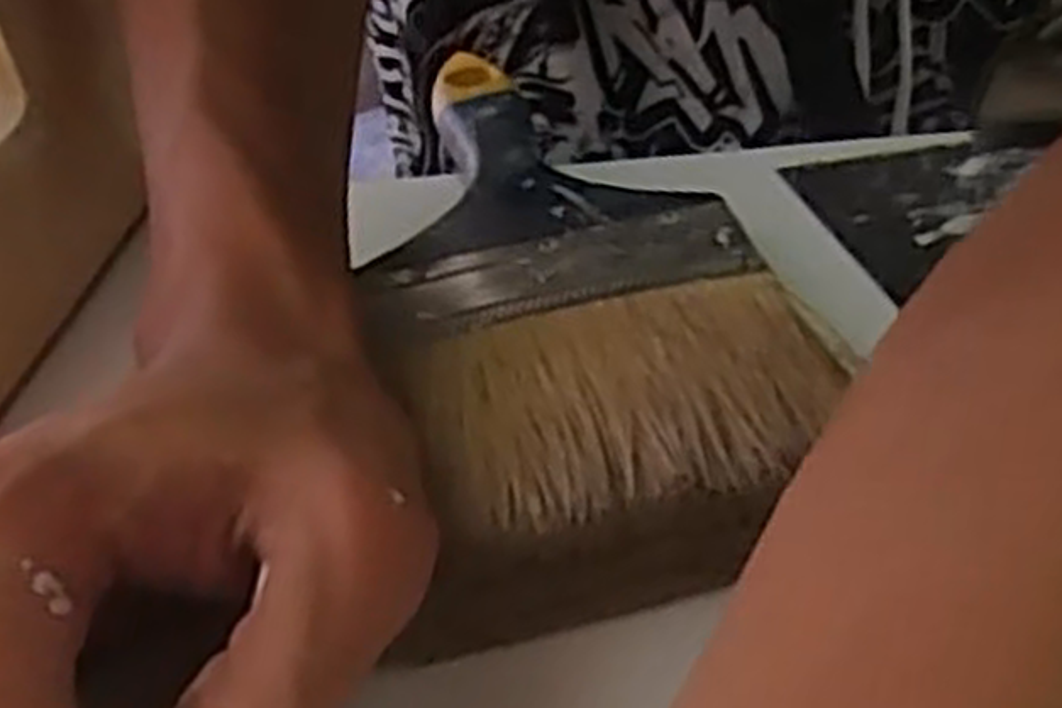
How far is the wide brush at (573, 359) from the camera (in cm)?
32.6
